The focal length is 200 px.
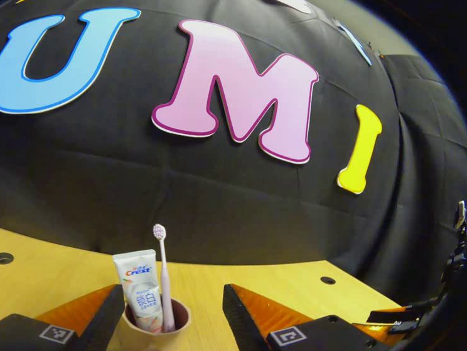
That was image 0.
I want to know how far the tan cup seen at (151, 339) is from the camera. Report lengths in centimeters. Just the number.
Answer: 12.3
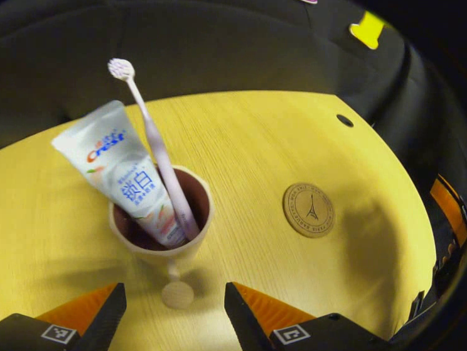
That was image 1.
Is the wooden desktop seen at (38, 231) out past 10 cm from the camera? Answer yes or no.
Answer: yes
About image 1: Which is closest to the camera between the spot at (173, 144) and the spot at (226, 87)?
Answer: spot at (173, 144)
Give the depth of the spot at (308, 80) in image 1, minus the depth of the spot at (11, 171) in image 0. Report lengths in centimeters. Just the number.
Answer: 23.8
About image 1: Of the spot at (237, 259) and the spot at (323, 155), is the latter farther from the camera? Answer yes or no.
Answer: yes
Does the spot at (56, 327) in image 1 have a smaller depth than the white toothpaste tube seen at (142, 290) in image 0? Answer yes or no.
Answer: yes
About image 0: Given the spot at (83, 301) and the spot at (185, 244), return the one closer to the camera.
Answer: spot at (83, 301)
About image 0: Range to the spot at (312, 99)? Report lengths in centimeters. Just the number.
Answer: 44.1
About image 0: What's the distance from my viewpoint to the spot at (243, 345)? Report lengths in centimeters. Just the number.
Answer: 7.2
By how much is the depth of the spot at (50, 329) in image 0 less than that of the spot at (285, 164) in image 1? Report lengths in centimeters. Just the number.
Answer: 29.3
